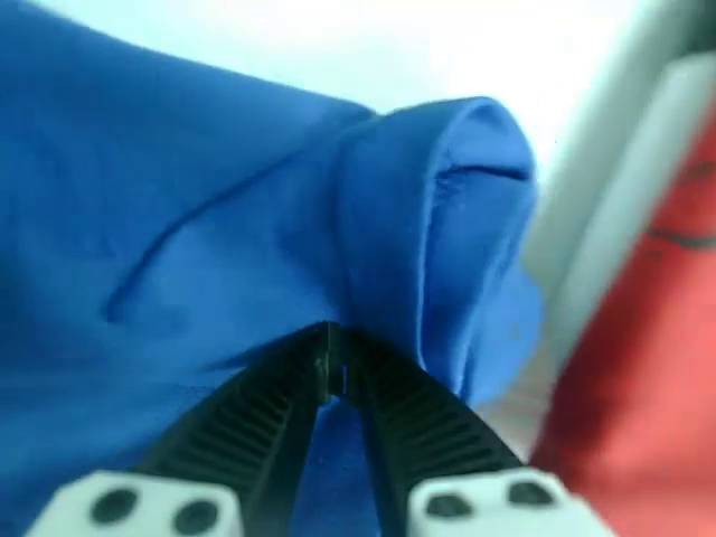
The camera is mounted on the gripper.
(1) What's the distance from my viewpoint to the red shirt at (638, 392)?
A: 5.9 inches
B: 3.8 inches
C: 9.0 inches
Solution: B: 3.8 inches
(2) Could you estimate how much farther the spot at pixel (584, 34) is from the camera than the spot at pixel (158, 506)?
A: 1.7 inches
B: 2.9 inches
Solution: A: 1.7 inches
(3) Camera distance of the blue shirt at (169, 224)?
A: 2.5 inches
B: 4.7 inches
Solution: B: 4.7 inches
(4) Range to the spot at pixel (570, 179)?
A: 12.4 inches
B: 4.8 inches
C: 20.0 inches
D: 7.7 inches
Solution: B: 4.8 inches
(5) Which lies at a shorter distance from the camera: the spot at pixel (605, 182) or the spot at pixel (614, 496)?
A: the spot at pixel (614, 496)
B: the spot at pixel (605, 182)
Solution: A: the spot at pixel (614, 496)
